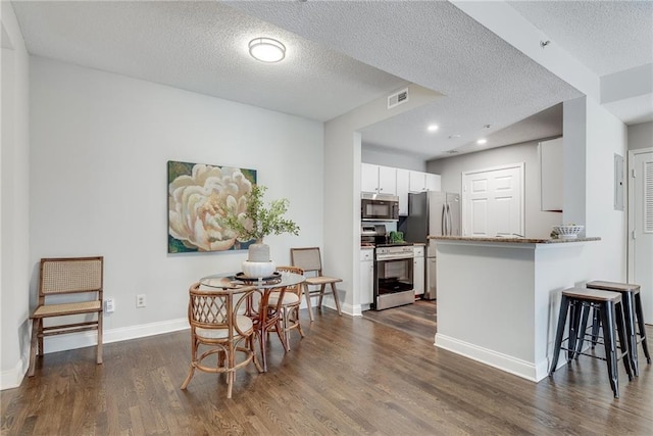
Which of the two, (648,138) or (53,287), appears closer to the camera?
(53,287)

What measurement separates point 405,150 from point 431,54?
3.17 metres

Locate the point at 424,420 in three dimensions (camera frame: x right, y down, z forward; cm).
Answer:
(61, 124, 203)

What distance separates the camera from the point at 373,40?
2354mm

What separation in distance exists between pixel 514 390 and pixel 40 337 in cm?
378

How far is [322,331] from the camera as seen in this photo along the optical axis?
3695 mm

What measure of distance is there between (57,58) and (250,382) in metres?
3.41

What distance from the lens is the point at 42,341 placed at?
2.98 meters

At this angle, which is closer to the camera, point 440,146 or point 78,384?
point 78,384

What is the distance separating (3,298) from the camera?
92.6 inches

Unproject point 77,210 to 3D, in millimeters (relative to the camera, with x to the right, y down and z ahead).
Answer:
(-2408, -69, 3180)

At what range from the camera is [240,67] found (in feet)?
10.6

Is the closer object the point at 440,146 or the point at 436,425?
the point at 436,425

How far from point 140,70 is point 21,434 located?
10.1 ft

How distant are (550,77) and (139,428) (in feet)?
13.0

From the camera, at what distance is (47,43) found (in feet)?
9.29

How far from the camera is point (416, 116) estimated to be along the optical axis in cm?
389

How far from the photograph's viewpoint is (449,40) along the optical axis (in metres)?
2.33

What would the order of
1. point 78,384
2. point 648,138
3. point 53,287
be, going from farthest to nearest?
point 648,138
point 53,287
point 78,384

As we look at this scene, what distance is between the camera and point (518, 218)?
5.23 meters

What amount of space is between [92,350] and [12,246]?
50.4 inches

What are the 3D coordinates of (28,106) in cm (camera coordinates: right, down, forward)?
(-266, -99, 294)

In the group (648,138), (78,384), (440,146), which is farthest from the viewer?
(440,146)
